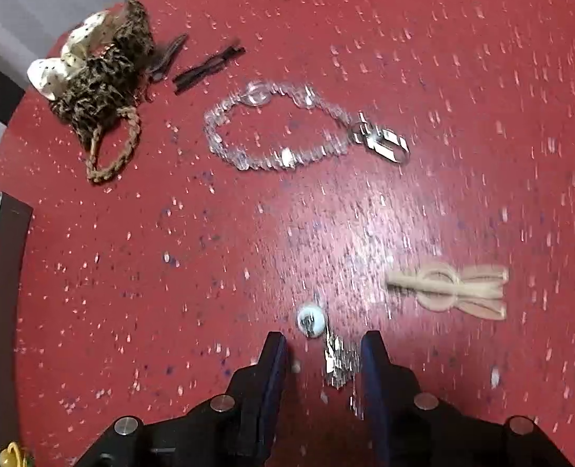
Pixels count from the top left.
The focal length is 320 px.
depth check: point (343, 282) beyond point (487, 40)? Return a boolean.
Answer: false
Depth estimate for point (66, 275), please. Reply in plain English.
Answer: The camera sees point (66, 275) at a depth of 6.9 in.
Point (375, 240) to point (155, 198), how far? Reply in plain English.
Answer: The actual distance between point (375, 240) and point (155, 198) is close to 4.8 in.
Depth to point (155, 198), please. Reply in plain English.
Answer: The distance between the lens and point (155, 198) is 6.7 in.
